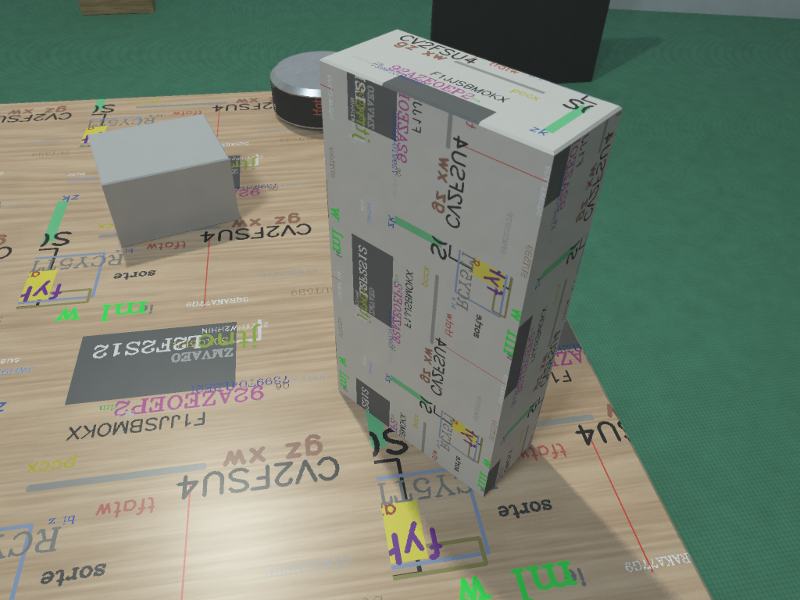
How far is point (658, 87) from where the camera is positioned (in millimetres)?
2709

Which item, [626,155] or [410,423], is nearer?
[410,423]

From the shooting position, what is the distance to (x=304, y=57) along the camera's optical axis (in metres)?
0.546

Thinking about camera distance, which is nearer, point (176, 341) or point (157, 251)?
point (176, 341)

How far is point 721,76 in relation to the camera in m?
2.816

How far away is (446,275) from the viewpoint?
0.733 feet

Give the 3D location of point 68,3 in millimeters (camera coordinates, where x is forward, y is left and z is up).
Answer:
(3286, 1680, 1502)

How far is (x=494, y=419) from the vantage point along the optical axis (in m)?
0.247

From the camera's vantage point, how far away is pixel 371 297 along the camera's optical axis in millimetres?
262

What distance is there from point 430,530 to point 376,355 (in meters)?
0.076

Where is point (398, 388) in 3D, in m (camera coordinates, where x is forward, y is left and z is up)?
(0.283, 0.001, -0.039)

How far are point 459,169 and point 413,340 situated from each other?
0.084m

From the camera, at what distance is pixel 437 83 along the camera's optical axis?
0.655 feet

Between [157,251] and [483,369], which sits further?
[157,251]

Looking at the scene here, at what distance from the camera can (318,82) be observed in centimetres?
51.0

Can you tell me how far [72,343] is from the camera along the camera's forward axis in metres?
0.344

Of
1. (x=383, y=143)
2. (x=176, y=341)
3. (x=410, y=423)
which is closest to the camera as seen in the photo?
(x=383, y=143)

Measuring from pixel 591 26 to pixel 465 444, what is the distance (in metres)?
2.672

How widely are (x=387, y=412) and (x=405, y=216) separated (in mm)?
114

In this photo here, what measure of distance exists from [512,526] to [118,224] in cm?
28.7

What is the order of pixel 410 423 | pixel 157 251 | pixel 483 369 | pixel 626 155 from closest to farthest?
pixel 483 369
pixel 410 423
pixel 157 251
pixel 626 155

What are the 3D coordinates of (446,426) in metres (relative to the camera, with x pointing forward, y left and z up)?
(0.272, -0.020, -0.053)

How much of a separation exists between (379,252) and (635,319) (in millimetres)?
1540
